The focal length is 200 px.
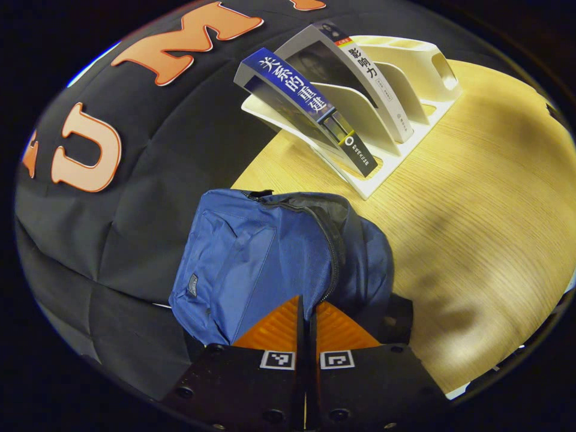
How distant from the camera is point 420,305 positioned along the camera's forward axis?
15.4cm

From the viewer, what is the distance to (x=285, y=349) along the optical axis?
7.1cm

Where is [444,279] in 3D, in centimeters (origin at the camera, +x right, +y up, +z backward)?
(17.0, -8.0, -14.7)

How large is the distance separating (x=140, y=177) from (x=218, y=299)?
1.545 ft

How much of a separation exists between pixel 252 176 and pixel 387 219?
444 millimetres

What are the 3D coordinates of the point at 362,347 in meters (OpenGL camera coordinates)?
(0.035, -0.073, -0.068)

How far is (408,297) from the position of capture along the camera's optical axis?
16.9 cm

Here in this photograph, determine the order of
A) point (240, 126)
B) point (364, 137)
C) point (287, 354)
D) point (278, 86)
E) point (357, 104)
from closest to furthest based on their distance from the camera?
point (287, 354) < point (278, 86) < point (357, 104) < point (364, 137) < point (240, 126)

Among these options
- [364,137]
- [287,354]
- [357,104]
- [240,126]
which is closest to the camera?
[287,354]

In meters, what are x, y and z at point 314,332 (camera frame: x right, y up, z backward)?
(0.013, -0.073, -0.087)

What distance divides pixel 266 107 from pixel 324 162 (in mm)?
179

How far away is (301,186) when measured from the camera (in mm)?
398

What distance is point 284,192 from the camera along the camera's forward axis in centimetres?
43.1

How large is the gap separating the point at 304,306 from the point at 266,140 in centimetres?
60.6

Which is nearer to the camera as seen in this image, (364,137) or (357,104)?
(357,104)

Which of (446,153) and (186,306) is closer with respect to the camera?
(446,153)

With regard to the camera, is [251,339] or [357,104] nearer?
[251,339]

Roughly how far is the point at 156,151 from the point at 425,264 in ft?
2.13

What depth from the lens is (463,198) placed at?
160mm

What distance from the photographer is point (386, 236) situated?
0.22m

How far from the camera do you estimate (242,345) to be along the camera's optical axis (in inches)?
2.87

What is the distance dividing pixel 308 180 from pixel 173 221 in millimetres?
510

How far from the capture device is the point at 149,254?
56.7 cm
